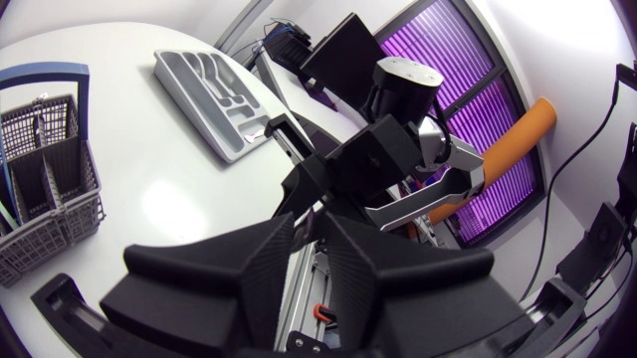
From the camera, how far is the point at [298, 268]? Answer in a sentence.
The distance from the camera to the point at [298, 268] comes out to 43.2 centimetres.
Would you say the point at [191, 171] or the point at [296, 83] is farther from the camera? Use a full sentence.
Between the point at [296, 83] and the point at [191, 171], the one that lies farther from the camera is the point at [296, 83].
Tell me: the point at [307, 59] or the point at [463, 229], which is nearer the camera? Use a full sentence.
Measured from the camera, the closer of the point at [307, 59] and the point at [463, 229] is the point at [307, 59].
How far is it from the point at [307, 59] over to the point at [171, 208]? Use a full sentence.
A string stretched from the point at [307, 59] to the point at [171, 208] would measure 108.5 centimetres.
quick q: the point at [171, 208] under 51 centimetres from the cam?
Yes.
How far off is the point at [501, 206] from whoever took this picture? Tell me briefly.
The point at [501, 206] is at a depth of 219.3 centimetres.
